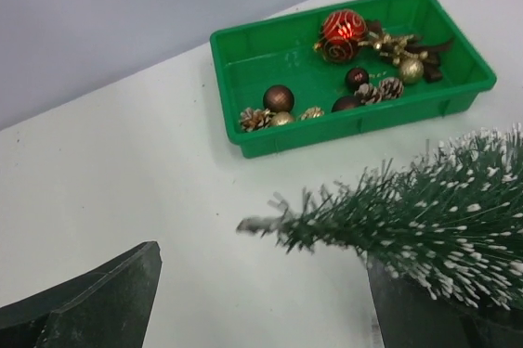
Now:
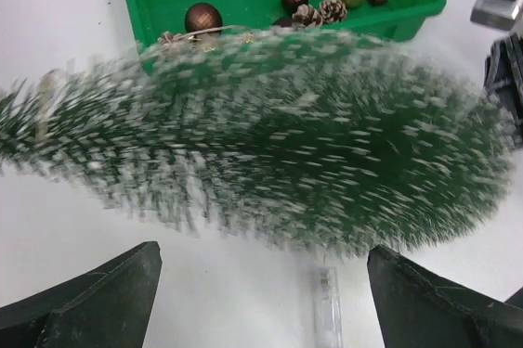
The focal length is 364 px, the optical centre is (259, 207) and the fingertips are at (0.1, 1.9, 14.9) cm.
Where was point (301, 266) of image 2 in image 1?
[355, 311]
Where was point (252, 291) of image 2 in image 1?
[309, 331]
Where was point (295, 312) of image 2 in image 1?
out of view
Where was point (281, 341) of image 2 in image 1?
out of view
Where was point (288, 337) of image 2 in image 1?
out of view
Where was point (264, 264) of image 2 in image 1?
[321, 307]
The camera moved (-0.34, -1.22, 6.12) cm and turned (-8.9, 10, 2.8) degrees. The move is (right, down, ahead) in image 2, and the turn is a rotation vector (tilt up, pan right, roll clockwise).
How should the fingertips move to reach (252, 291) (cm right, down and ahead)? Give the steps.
Same point in image 1: (309, 331)
Lens distortion: small
With the camera's turn undone = (309, 331) rotated by (8.9, -10, -2.8) degrees = (249, 269)
Shift in y = 269 − 291 = -22 px
Pixels from centre = 269 − 207 = 62 px
Depth = (focal length × move down − pixels from centre × move ahead) ÷ shift = (364 × (-1.22) − 62 × 6.12) ÷ (-22) = (-444.08 − 379.44) ÷ (-22) = -823.52 ÷ (-22) = 37.4 cm
Right of the camera = (x − centre x) × depth ÷ focal length = (252 − 259) × 37.4 ÷ 364 = -0.7 cm
Down from the camera = (y − centre y) × depth ÷ focal length = (291 − 207) × 37.4 ÷ 364 = 8.6 cm
Offset = (right, down, depth) − fingertips = (-0.7, 8.6, 37.4) − (0.1, 1.9, 14.9) = (-0.8, 6.7, 22.5) cm
Between the fingers? no
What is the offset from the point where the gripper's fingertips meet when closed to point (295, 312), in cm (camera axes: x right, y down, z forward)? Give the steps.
Same point in image 1: out of view, so can't triangulate
Depth by eye ≈ 36.2 cm
Right of the camera = (x − centre x) × depth ÷ focal length = (295 − 259) × 36.2 ÷ 364 = 3.6 cm
Down from the camera = (y − centre y) × depth ÷ focal length = (312 − 207) × 36.2 ÷ 364 = 10.4 cm
Offset = (right, down, depth) − fingertips = (3.6, 10.4, 36.2) − (0.1, 1.9, 14.9) = (3.5, 8.5, 21.3) cm
Between the fingers? no
